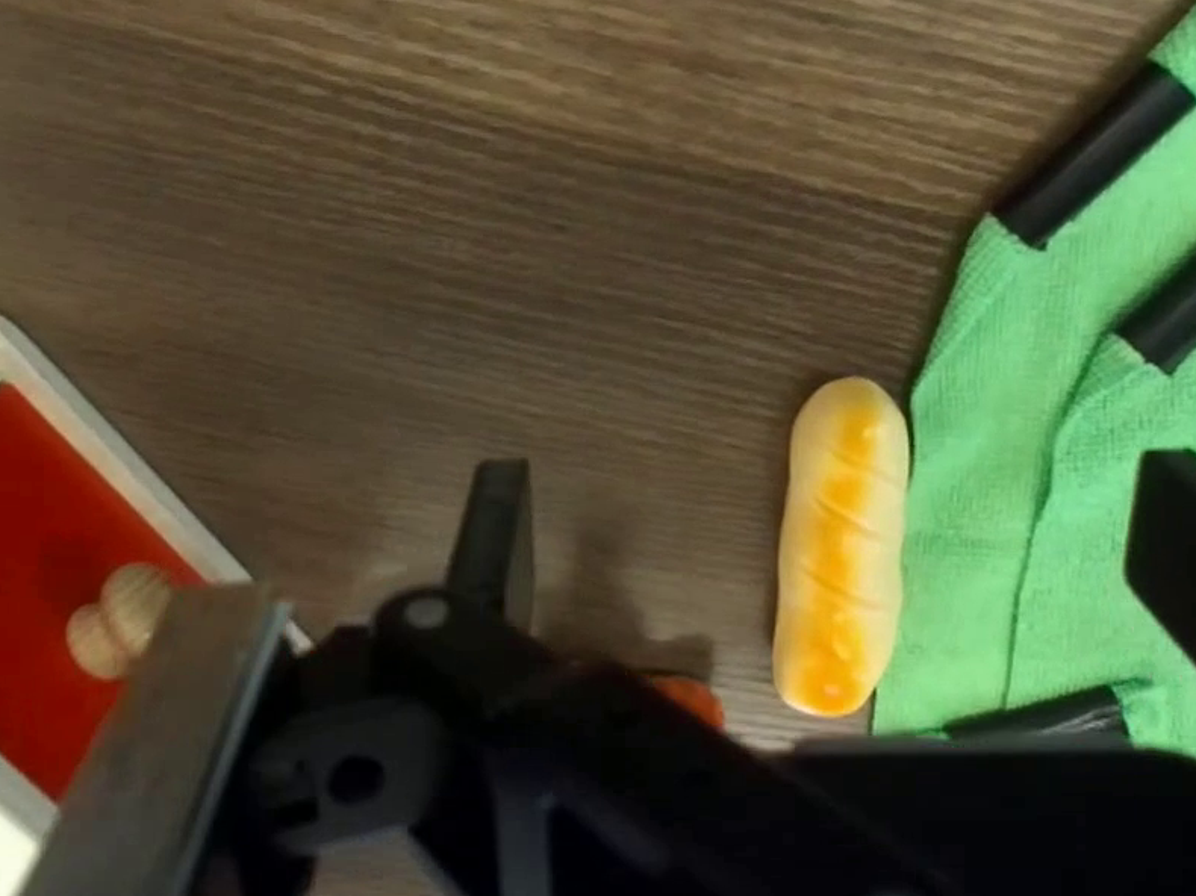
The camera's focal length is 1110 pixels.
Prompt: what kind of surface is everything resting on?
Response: it's a brown surface with a wood grain look.

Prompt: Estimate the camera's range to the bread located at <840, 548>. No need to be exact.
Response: 29 centimeters

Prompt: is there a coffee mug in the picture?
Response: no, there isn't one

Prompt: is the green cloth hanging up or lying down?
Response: it's lying down flat, with some black strips on it.

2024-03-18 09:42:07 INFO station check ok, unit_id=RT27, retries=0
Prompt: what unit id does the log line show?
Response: it's RT27

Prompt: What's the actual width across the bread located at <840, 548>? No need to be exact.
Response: 3 centimeters

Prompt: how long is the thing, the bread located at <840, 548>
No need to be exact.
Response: 10 centimeters

